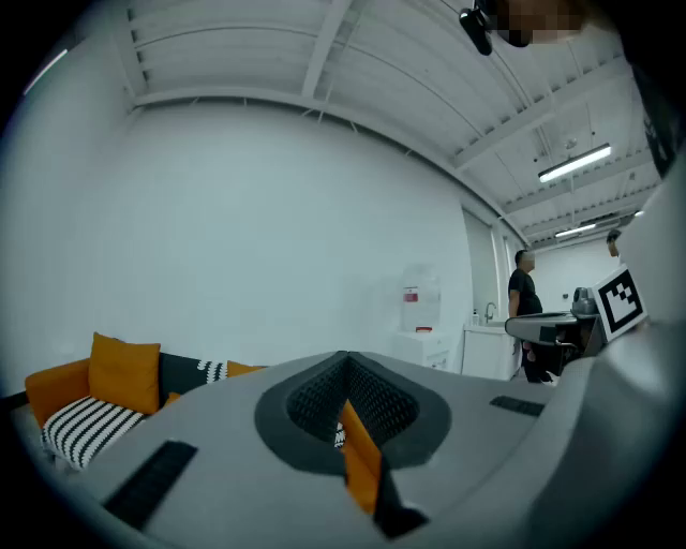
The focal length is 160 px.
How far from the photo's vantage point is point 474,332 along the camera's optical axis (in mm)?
1370

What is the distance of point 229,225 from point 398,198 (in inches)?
53.37

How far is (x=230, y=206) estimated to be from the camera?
851 millimetres

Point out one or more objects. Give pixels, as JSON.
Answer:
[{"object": "sofa", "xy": [63, 387]}, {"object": "person", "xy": [522, 312]}]

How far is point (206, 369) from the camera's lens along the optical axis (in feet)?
2.070

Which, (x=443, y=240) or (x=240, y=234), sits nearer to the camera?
(x=240, y=234)

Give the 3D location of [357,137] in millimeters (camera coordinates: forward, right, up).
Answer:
(1324, 126, 1318)

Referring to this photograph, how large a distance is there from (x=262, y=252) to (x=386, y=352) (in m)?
1.083

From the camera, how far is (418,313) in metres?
0.978

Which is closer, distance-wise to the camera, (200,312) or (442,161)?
(200,312)

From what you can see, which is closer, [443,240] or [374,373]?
[374,373]

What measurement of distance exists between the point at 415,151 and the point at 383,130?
0.547 m

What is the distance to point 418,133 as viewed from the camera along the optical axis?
141.3 cm

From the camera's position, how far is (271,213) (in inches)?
37.26

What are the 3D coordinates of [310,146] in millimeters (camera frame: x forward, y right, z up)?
(1114, -280, 1024)

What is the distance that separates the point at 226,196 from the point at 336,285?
920 millimetres

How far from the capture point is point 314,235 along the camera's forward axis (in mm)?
1034

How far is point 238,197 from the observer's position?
2.863ft
